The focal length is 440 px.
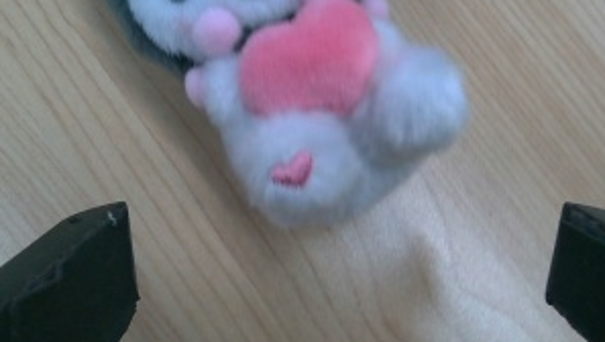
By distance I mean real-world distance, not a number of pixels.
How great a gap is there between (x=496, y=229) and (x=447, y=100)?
6.6cm

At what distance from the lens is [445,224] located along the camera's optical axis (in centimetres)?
13.4

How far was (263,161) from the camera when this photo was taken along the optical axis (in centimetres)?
9.2

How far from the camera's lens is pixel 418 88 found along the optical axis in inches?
3.38

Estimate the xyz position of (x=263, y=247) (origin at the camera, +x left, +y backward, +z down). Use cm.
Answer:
(1.1, -13.0, 2.3)

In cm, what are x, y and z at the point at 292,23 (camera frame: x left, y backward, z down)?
(0.2, -9.7, -3.2)

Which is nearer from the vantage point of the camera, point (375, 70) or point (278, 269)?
point (375, 70)

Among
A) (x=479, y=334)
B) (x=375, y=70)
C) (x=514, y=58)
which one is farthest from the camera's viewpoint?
(x=514, y=58)

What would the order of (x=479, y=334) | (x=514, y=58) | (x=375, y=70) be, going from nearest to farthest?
(x=375, y=70)
(x=479, y=334)
(x=514, y=58)

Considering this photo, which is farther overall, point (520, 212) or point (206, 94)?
point (520, 212)

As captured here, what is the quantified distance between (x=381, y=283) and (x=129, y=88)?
0.098 metres

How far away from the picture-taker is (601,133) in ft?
0.472

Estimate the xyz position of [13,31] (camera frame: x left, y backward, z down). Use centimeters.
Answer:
(9.2, -14.2, -4.4)

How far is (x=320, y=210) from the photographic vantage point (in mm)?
96

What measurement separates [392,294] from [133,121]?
0.094m

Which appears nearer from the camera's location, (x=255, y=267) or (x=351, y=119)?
(x=351, y=119)

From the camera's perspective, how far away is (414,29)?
14.9 cm

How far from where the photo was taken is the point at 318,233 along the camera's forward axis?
132mm

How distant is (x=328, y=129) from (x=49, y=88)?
3.82 inches

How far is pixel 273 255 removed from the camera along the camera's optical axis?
0.130 metres

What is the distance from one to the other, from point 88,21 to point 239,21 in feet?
0.235

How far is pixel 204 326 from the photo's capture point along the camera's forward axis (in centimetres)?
12.4

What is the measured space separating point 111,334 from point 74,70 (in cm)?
9.4
